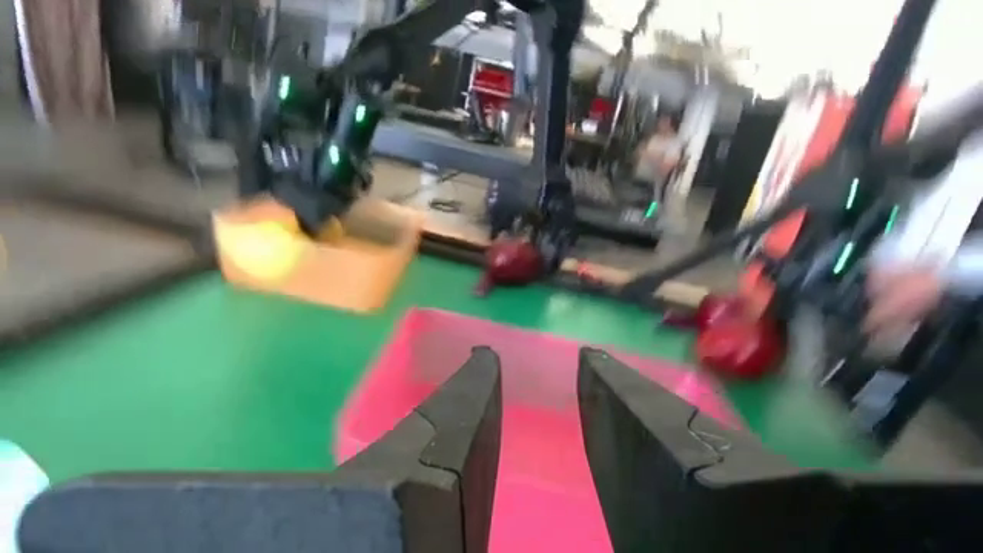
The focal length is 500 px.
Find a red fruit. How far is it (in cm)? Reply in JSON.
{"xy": [739, 346], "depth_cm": 58.4}
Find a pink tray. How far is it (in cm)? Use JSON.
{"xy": [547, 519], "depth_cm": 27.0}
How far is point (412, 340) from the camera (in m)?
0.419
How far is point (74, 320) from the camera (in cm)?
40.6
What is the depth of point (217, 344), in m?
0.425
